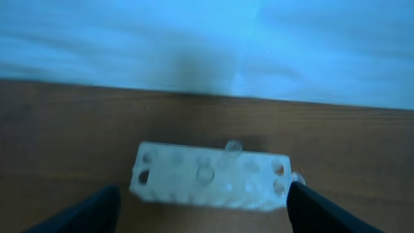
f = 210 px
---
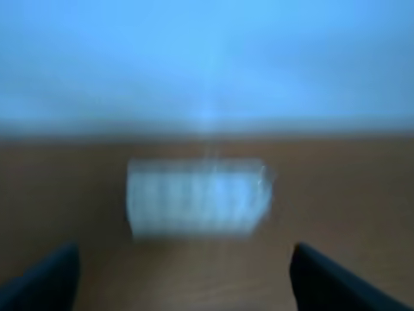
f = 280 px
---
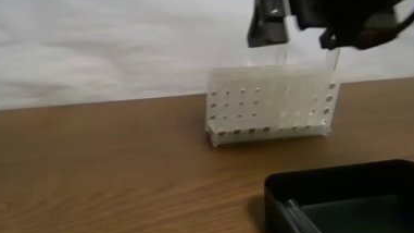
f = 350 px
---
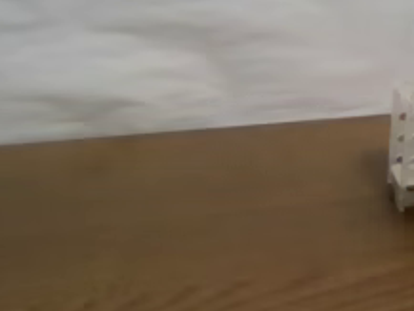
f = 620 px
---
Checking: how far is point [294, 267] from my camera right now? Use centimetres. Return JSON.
{"answer_cm": 41.8}

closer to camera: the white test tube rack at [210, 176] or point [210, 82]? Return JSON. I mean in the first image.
{"answer": "white test tube rack at [210, 176]"}

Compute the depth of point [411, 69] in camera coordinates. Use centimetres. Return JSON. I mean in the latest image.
{"answer_cm": 62.4}

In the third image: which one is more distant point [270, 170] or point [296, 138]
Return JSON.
{"answer": "point [296, 138]"}

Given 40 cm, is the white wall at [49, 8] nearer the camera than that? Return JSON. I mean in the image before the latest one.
{"answer": false}

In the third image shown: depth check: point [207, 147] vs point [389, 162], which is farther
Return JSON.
{"answer": "point [207, 147]"}

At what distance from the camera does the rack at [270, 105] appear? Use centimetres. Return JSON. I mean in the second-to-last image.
{"answer_cm": 49.3}

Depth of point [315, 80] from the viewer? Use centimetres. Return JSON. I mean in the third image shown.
{"answer_cm": 49.5}

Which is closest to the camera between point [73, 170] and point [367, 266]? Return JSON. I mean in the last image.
{"answer": "point [367, 266]"}

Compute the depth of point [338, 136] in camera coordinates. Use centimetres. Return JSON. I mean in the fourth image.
{"answer_cm": 60.5}

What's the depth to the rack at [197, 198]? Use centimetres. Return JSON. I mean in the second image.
{"answer_cm": 34.8}

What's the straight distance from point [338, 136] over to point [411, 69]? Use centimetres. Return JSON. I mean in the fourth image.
{"answer_cm": 10.9}

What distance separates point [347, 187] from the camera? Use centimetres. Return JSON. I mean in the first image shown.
{"answer_cm": 32.3}

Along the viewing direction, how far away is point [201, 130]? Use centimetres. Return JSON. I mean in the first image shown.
{"answer_cm": 35.8}

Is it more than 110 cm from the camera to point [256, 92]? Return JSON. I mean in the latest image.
{"answer": false}

